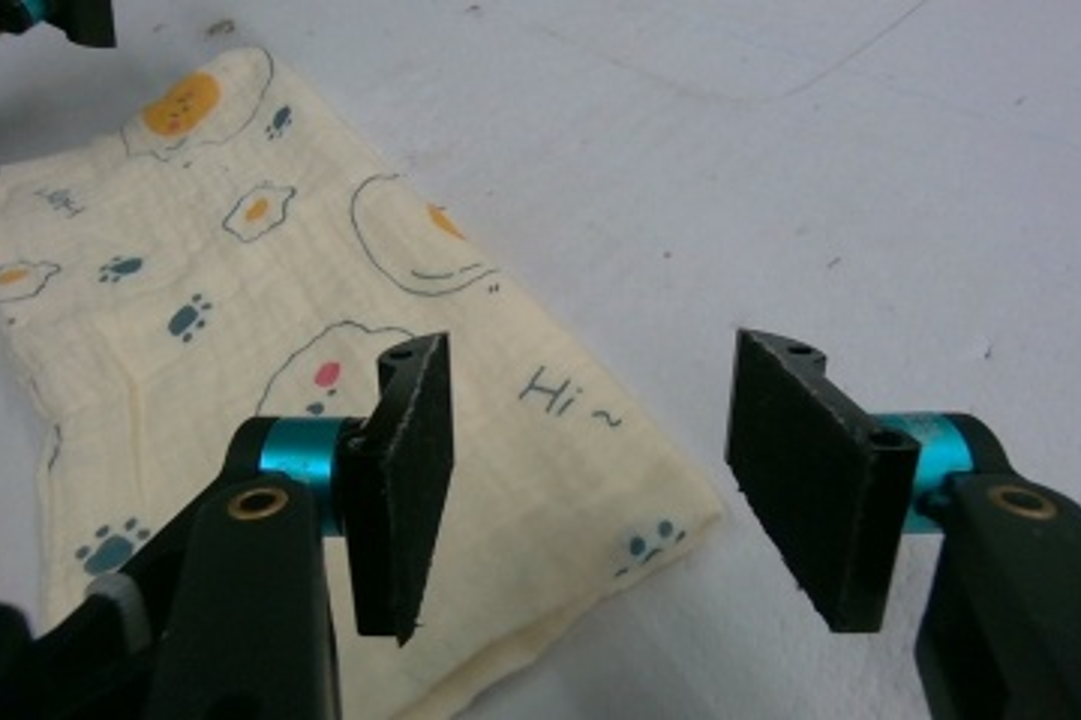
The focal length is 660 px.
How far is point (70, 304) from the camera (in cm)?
22.1
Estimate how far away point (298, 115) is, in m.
0.282
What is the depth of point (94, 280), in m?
0.231
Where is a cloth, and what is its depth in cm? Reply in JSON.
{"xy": [214, 253], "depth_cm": 23.6}
